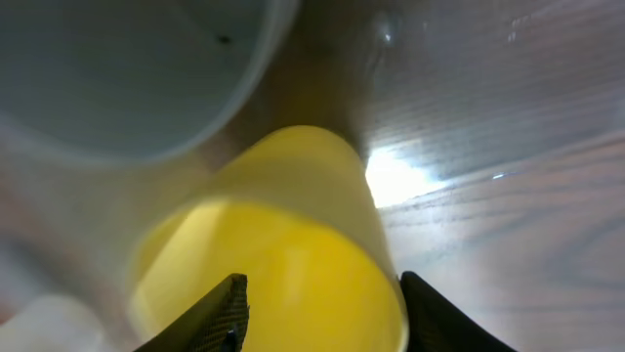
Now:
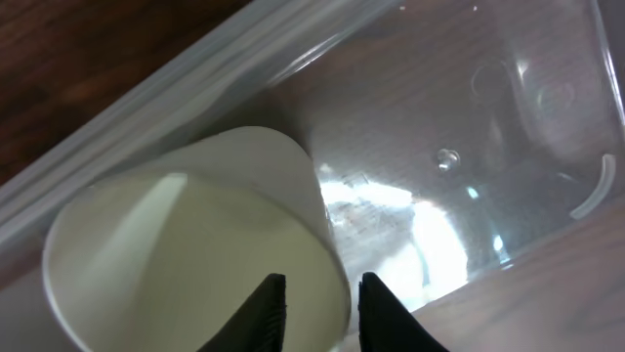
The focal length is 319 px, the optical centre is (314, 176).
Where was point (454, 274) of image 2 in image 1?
out of view
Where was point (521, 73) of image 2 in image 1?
out of view
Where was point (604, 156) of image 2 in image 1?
out of view
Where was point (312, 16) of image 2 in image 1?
out of view
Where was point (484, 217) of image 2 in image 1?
out of view
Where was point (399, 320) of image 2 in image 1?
on the gripper
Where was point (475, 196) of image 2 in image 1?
out of view
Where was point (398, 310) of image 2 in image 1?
on the gripper
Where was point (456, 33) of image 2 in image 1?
out of view
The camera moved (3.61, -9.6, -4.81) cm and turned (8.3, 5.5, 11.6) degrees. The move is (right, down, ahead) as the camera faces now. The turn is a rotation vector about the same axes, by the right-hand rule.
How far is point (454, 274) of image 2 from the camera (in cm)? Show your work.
In image 1: out of view, so can't triangulate
Estimated depth ≈ 19.1 cm
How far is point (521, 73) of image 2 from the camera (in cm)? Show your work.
In image 1: out of view, so can't triangulate
Estimated depth ≈ 15.0 cm
